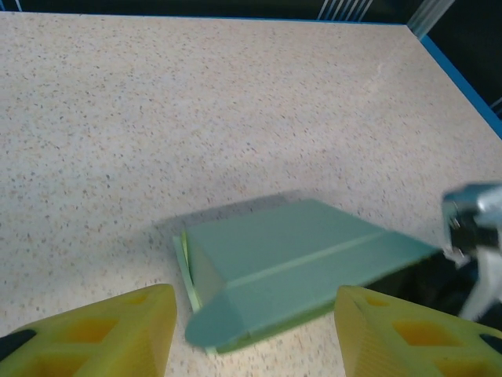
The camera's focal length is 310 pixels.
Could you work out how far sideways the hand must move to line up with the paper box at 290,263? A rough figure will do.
Right 24mm.
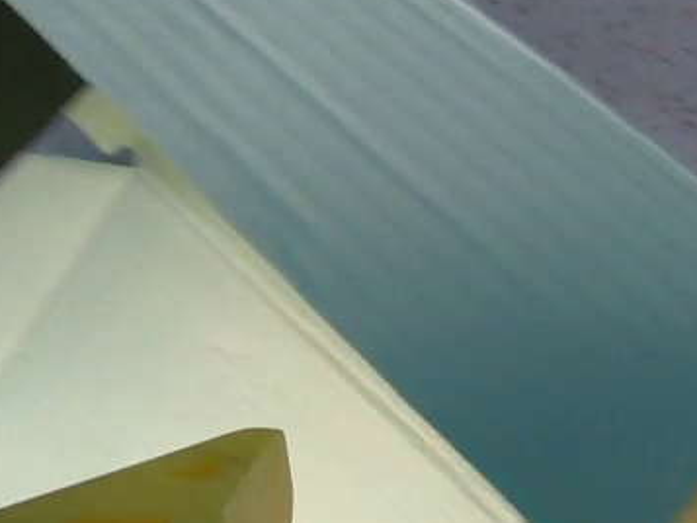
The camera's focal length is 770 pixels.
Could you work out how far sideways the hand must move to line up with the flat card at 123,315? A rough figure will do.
Left 102mm.
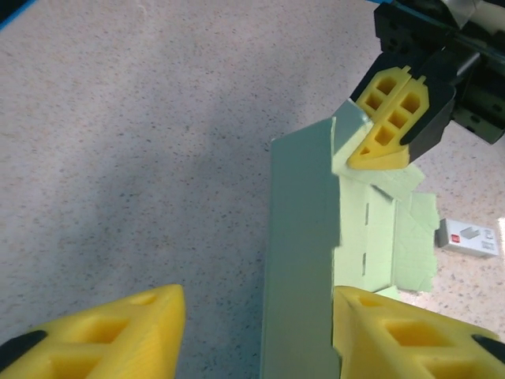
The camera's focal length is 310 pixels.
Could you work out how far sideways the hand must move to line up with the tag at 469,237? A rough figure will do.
Right 227mm.
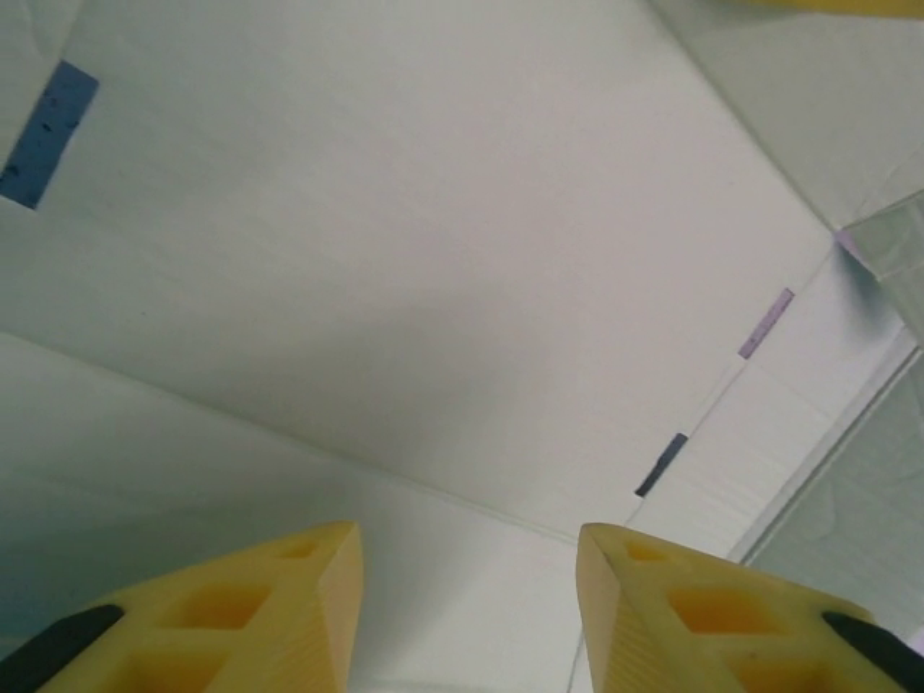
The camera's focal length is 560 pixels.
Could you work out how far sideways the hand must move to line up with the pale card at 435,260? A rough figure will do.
Left 6mm.
